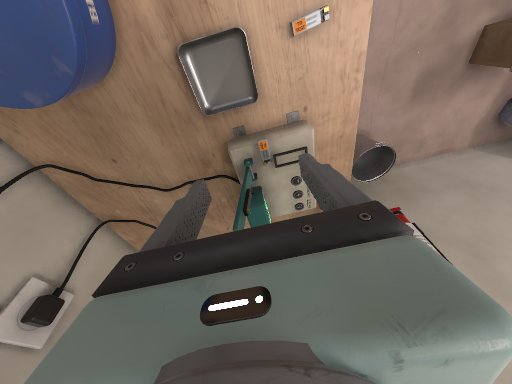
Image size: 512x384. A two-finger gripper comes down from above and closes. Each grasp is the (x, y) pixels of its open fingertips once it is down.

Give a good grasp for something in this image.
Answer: [[185, 86], [203, 80]]

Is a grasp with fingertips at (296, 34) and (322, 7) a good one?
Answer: No

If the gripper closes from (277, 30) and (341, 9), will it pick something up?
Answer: Yes

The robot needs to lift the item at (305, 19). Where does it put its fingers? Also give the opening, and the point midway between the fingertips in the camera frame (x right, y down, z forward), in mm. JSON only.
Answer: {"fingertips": [[306, 1], [311, 39]], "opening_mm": 40, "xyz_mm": [72, -231, 250]}

